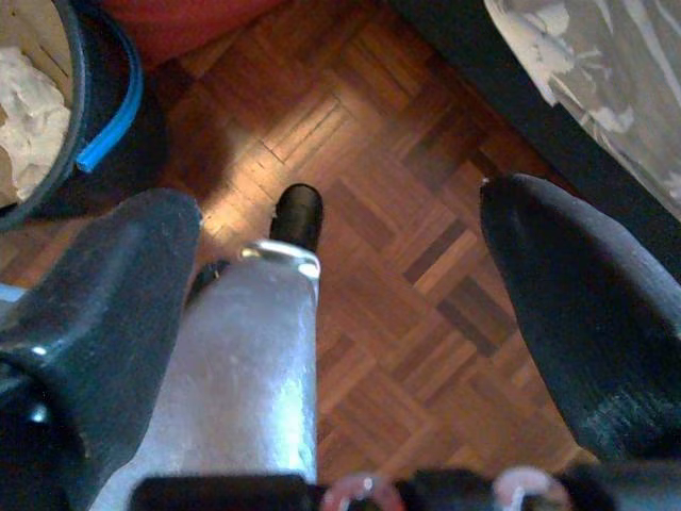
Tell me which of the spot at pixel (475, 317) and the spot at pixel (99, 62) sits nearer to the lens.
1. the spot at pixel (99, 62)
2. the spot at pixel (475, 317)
1. the spot at pixel (99, 62)
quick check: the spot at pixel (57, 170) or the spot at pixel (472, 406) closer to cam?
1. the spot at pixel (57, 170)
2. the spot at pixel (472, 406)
1. the spot at pixel (57, 170)
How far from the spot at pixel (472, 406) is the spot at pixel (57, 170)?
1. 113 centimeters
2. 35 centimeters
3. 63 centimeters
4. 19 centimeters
3. 63 centimeters
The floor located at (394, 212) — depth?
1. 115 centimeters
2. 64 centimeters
2. 64 centimeters
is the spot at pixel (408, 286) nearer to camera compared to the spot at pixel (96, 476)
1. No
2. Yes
1. No
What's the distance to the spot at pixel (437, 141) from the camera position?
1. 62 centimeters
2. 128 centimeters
1. 62 centimeters
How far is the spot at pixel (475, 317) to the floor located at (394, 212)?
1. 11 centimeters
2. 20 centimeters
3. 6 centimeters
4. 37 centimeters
2. 20 centimeters
